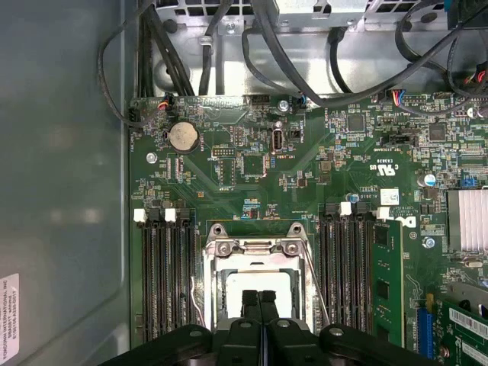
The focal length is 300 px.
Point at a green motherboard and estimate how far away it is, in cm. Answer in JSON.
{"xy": [368, 173], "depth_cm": 21.4}
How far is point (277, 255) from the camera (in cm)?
20.5
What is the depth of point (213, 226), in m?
0.212
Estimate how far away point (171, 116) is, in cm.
21.7
